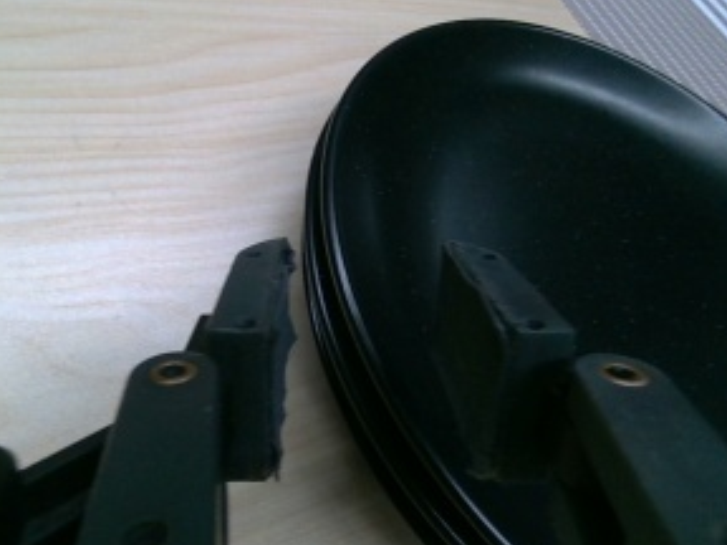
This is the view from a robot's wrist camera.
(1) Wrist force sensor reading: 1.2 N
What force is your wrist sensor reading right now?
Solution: My wrist force sensor is reading 1.2 N.
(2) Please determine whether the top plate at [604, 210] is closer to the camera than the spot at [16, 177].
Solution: No.
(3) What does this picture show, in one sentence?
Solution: It shows my open gripper straddling the edge of a stack of black plates on a light wood-grain surface.
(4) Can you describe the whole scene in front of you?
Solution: A stack of dark, glossy, round plates sits on a pale surface with a wood grain. My two dark gripper fingers are positioned on either side of the stack's left rim, one outside it and one over the inside of the top plate. A grey, striped or ribbed surface shows in the top right corner.
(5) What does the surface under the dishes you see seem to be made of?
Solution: Light wood or wood laminate
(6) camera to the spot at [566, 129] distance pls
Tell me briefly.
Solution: Somewhere near 23 centimetres.
